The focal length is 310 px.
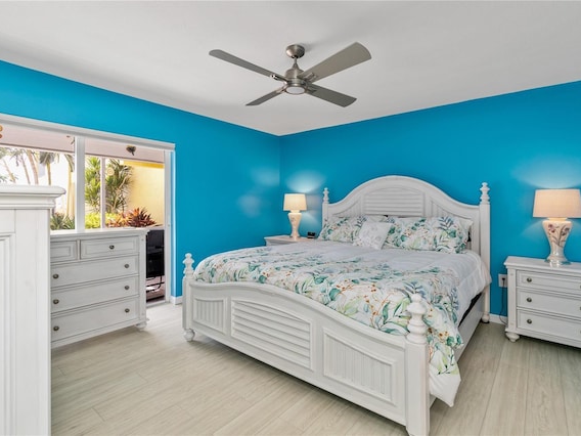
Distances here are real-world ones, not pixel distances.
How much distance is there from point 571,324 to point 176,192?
413 cm

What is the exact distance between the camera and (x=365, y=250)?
315 cm

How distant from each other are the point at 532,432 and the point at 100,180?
423 centimetres

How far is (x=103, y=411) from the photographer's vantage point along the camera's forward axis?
6.27ft

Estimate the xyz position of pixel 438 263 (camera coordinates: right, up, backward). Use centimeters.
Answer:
(119, -37, -244)

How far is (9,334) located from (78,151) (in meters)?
2.67

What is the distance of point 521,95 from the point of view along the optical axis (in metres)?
3.03

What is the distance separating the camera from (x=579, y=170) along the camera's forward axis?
275 centimetres

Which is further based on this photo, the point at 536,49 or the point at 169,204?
the point at 169,204

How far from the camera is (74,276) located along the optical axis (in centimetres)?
273

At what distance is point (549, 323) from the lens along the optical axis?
8.25 ft

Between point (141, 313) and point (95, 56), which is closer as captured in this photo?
point (95, 56)

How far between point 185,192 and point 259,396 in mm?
2684

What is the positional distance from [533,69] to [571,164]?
38.5 inches

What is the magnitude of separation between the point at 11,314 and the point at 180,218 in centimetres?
294

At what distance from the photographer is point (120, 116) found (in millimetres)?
3348

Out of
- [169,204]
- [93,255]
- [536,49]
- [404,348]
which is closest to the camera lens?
[404,348]

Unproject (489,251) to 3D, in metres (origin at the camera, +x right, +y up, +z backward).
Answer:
(2.11, -0.35, -3.19)

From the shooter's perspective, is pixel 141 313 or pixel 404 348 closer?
pixel 404 348

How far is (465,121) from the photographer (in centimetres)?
338

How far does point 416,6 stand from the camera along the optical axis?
1.81 meters

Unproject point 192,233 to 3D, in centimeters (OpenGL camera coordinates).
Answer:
(-126, -20, -407)

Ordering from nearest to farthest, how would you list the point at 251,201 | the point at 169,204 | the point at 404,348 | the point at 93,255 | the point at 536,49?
the point at 404,348, the point at 536,49, the point at 93,255, the point at 169,204, the point at 251,201
